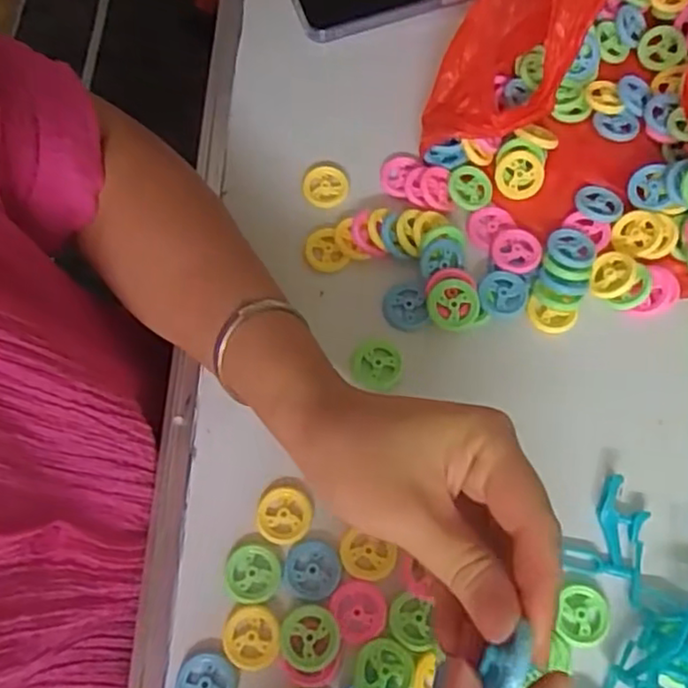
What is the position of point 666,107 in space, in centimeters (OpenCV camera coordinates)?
(20.7, -15.2, 43.7)

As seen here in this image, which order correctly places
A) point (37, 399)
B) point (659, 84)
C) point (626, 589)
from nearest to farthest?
point (37, 399) → point (626, 589) → point (659, 84)

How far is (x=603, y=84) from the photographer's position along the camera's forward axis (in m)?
0.451

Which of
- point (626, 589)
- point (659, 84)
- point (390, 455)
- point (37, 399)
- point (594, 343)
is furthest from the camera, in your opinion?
point (659, 84)

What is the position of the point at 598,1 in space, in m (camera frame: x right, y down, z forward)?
(0.143, -0.193, 0.383)

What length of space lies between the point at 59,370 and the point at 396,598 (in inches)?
7.82

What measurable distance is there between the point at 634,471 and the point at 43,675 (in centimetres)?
32.1

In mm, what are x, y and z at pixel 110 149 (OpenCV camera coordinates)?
(-129, -107, 374)

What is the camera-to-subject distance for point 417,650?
0.335 m

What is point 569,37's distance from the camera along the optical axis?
15.64 inches

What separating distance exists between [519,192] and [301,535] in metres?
0.249

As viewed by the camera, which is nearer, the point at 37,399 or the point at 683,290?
the point at 37,399

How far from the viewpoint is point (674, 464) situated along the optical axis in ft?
1.207

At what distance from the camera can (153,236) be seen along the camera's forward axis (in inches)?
14.14

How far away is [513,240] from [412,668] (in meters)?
0.245

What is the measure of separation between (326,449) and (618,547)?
0.178m

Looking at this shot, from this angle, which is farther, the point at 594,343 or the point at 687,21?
the point at 687,21

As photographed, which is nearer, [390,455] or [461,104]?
[390,455]

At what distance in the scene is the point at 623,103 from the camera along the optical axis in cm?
44.4

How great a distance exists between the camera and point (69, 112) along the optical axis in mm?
356

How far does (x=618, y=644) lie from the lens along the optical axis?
33.7 centimetres

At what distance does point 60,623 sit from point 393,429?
0.191 meters

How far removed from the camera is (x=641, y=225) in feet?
1.345
